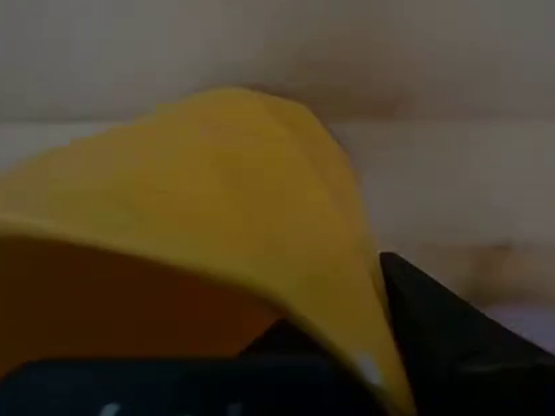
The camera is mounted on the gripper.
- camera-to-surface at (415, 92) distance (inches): 5.5
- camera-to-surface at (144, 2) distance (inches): 5.4
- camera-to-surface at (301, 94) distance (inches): 5.6
